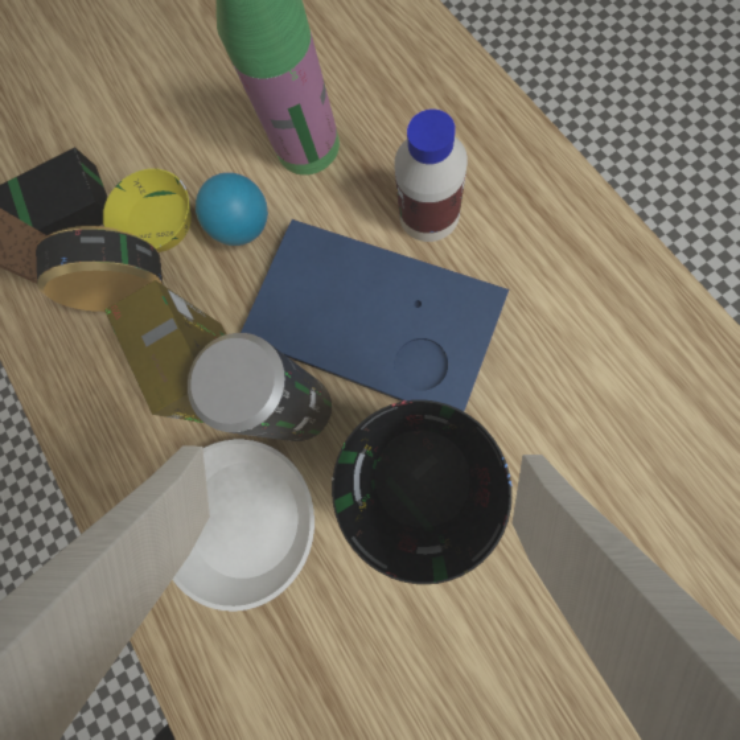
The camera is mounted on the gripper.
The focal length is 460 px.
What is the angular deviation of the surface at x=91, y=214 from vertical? about 0 degrees
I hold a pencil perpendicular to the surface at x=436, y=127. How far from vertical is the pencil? about 0 degrees
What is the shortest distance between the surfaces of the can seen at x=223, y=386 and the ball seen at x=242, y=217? about 114 millimetres
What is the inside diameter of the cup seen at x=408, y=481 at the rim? about 82 millimetres
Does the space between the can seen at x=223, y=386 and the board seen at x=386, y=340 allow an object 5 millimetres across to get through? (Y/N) Y
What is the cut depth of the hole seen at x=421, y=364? about 5 millimetres
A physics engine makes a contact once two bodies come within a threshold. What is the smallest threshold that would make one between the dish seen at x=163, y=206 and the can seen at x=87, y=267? about 4 millimetres
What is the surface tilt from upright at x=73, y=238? about 79 degrees
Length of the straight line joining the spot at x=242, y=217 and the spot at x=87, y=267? about 114 millimetres
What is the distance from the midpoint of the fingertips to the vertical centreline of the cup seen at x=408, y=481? about 17 millimetres
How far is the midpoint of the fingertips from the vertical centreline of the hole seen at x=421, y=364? about 80 millimetres
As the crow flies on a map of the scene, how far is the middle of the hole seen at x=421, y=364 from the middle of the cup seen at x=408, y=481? about 84 millimetres
